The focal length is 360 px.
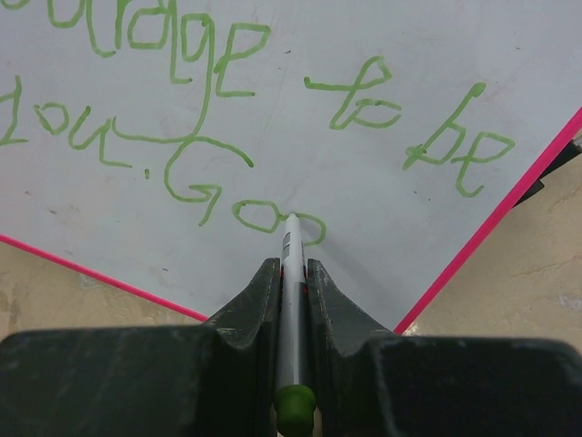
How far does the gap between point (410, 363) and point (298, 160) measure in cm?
16.5

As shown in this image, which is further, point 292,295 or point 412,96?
point 412,96

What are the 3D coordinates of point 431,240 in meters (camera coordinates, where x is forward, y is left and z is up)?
(0.205, -0.077, -0.009)

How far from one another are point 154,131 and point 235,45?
66mm

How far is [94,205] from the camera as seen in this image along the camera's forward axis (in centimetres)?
22.5

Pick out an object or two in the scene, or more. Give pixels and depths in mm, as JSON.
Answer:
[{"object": "green marker", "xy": [291, 246], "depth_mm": 162}]

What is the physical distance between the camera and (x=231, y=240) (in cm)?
22.4

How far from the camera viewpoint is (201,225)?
22.1 centimetres

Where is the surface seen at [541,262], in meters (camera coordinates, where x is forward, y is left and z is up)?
(0.269, -0.185, -0.029)

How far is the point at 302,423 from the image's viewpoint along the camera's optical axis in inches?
3.02

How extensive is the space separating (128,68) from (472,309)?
27.6 centimetres

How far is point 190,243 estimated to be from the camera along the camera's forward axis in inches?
9.02

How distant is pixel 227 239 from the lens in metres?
0.22

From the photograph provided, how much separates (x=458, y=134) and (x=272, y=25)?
102 millimetres

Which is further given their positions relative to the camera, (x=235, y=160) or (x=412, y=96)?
(x=235, y=160)

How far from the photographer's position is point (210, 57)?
169 mm

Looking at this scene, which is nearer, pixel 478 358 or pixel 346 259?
pixel 478 358

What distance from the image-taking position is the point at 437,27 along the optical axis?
152 mm
